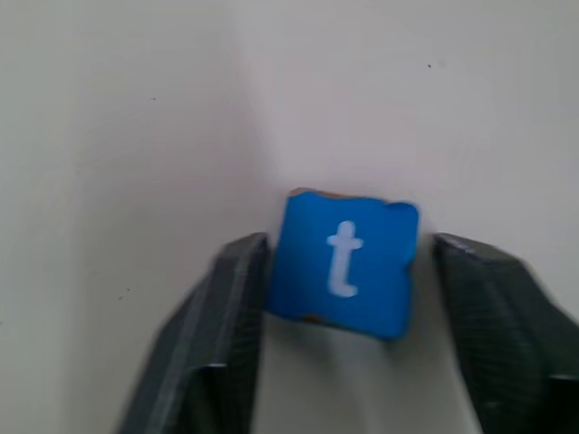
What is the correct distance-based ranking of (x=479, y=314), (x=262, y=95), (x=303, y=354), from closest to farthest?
1. (x=479, y=314)
2. (x=303, y=354)
3. (x=262, y=95)

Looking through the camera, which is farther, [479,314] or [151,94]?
[151,94]

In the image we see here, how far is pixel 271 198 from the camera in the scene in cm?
11.3

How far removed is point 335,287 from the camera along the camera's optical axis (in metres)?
0.091

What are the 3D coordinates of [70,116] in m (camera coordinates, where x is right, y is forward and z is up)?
(-0.068, 0.124, 0.031)

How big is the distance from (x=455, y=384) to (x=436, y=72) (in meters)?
0.087

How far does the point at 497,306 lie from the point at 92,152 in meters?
0.112

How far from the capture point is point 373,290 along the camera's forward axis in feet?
0.292

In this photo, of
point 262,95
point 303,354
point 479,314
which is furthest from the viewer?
point 262,95

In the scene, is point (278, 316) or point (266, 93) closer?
point (278, 316)

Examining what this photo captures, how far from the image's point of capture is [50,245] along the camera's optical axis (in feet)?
0.362

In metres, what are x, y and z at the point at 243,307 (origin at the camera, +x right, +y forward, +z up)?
(-0.008, 0.074, -0.016)

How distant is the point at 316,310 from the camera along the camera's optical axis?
9.0 centimetres

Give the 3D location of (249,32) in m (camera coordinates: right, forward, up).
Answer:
(-0.013, 0.132, 0.060)

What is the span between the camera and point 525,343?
0.063m

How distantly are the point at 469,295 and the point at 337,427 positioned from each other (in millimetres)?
41

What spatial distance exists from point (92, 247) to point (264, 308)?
0.052 meters

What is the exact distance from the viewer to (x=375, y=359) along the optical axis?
9.6 cm

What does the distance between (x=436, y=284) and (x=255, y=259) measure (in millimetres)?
47

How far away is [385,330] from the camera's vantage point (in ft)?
0.281

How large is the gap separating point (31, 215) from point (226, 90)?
0.222 feet

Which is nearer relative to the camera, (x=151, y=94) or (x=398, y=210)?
(x=398, y=210)

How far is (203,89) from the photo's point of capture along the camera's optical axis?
126mm
